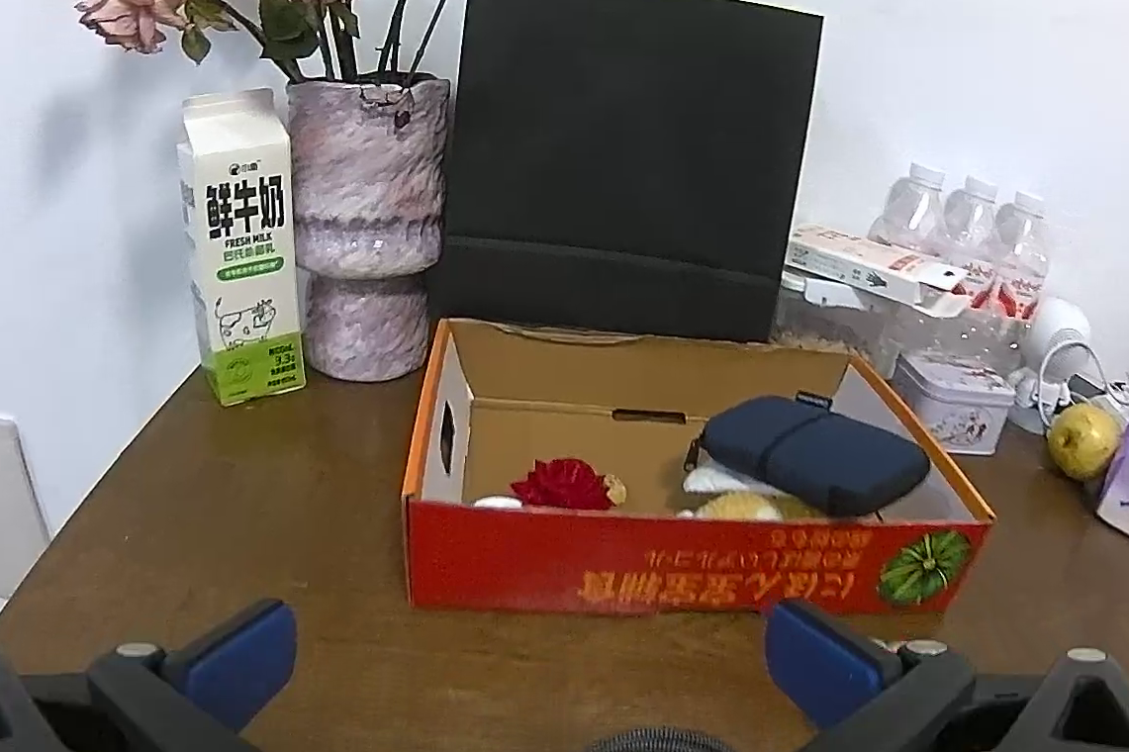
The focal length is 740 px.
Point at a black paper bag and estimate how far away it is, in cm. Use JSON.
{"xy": [625, 152], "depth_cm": 49.5}
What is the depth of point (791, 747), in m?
0.307
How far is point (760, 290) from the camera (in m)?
0.529
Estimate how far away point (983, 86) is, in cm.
53.6
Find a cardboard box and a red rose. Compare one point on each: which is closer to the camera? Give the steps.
Cardboard box: pixel (505, 399), depth ≈ 56.4 cm
Red rose: pixel (565, 483), depth ≈ 42.1 cm
Depths: 42.1 < 56.4
Closer to the camera: red rose
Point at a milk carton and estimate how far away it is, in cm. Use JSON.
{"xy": [235, 161], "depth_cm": 45.9}
